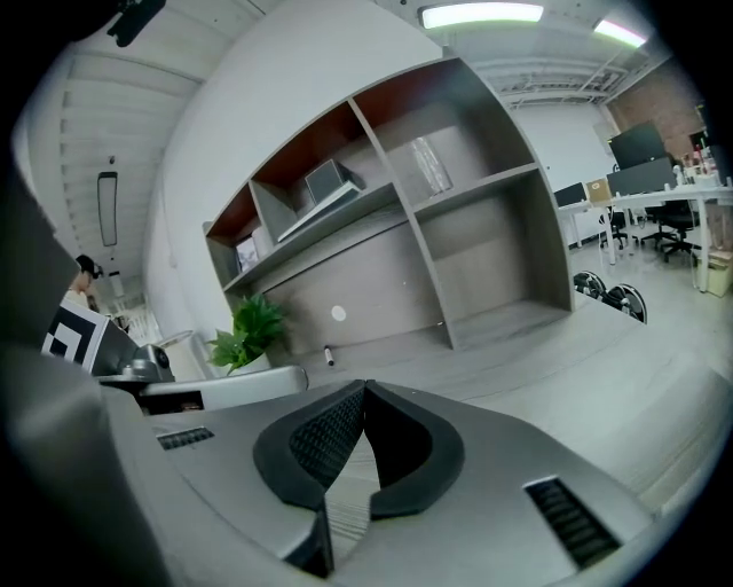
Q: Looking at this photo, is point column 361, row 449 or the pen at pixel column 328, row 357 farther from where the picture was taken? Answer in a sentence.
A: Checking point column 361, row 449 against the pen at pixel column 328, row 357, the farther from the camera turns out to be the pen at pixel column 328, row 357.
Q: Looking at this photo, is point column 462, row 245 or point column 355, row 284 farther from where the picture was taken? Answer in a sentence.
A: Checking point column 462, row 245 against point column 355, row 284, the farther from the camera turns out to be point column 355, row 284.
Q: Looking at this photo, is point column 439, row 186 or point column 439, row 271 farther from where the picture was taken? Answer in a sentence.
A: Checking point column 439, row 186 against point column 439, row 271, the farther from the camera turns out to be point column 439, row 271.
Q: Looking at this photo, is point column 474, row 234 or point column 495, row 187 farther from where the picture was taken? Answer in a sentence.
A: Checking point column 474, row 234 against point column 495, row 187, the farther from the camera turns out to be point column 474, row 234.
